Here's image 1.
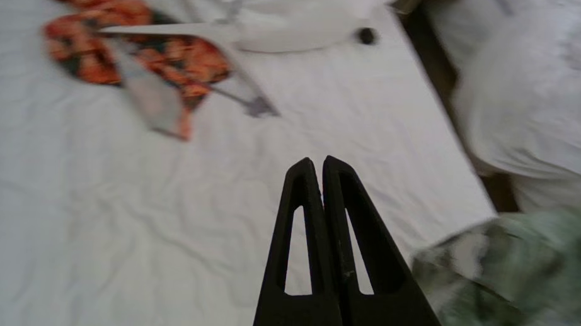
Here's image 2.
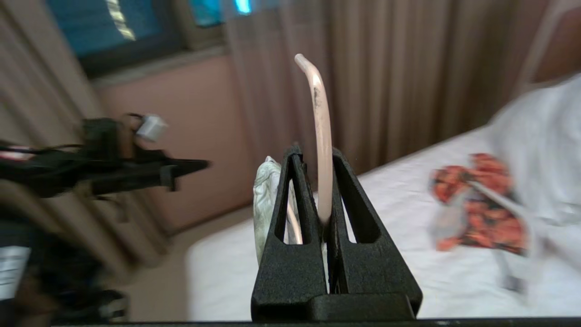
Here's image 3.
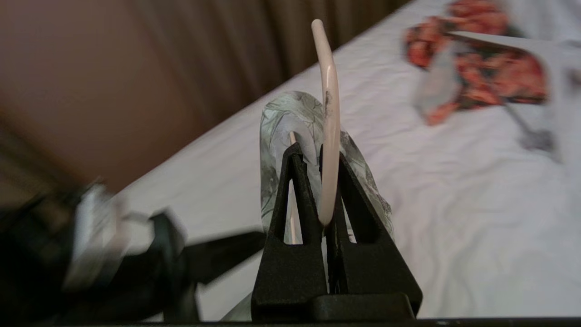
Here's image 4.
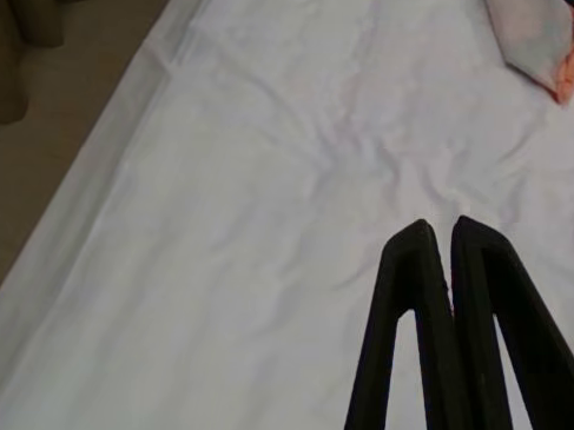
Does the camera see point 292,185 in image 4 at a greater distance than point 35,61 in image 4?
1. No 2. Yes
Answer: 1.
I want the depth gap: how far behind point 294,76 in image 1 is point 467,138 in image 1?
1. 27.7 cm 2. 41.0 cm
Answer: 2.
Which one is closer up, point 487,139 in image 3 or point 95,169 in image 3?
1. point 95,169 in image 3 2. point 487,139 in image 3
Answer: 2.
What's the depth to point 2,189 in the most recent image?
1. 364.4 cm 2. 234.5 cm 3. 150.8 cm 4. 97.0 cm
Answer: 3.
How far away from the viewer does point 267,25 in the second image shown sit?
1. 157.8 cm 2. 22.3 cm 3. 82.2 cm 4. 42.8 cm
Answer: 1.
